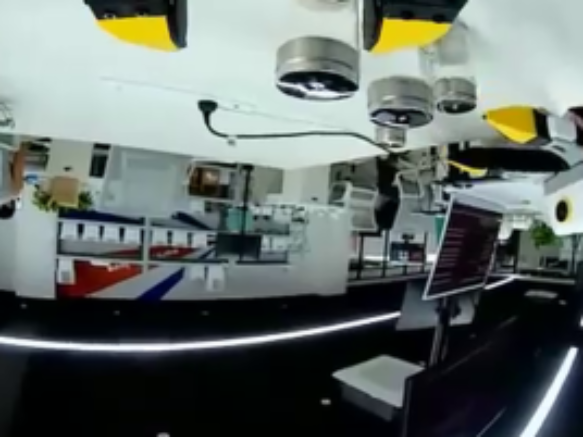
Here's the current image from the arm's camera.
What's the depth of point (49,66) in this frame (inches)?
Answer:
14.8 in
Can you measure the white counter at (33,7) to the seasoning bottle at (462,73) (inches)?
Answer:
17.8 in
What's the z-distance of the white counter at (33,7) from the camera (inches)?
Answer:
8.6 in
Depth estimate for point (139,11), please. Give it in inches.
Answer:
2.9 in
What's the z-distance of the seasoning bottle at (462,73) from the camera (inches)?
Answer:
10.2 in
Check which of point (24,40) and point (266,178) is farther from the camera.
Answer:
Point (266,178)
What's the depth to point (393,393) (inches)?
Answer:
108.5 in
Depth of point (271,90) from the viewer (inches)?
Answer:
19.8 in
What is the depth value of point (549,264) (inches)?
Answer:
185.3 in
